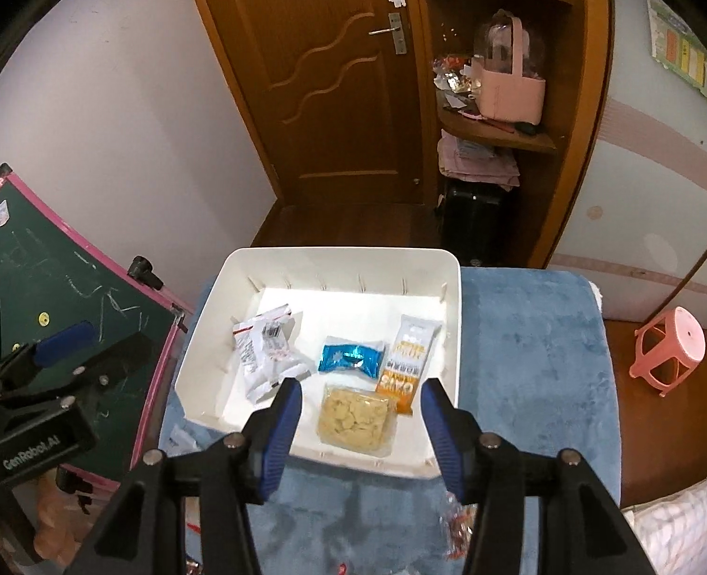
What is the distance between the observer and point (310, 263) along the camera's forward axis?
0.39 meters

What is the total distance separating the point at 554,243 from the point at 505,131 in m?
0.36

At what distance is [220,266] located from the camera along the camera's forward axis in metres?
1.23

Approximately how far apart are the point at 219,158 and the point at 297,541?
1.36m

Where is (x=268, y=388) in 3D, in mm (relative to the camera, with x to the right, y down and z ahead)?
(-108, 125, 338)

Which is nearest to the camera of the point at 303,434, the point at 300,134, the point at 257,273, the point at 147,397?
the point at 303,434

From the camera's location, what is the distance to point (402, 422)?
303 millimetres

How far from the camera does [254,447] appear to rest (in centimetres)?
7.0

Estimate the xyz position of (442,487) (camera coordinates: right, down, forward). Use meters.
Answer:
(0.098, 0.218, 0.250)

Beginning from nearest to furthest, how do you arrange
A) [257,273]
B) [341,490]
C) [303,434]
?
[341,490]
[303,434]
[257,273]

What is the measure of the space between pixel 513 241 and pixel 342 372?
2.919ft

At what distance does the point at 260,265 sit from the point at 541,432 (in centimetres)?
44.2

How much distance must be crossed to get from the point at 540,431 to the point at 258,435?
332mm

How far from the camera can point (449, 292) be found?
34.6cm

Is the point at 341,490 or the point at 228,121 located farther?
the point at 228,121

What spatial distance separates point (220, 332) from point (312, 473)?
8.90 inches

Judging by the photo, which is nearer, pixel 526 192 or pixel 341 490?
pixel 341 490

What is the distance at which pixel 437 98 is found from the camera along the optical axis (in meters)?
0.75

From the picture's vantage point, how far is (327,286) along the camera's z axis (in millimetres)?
424

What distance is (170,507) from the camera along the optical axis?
0.05m

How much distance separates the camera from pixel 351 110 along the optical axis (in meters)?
1.14

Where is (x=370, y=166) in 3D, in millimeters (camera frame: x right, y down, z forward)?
(86, -618, 1382)

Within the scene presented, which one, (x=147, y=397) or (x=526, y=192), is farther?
(x=526, y=192)
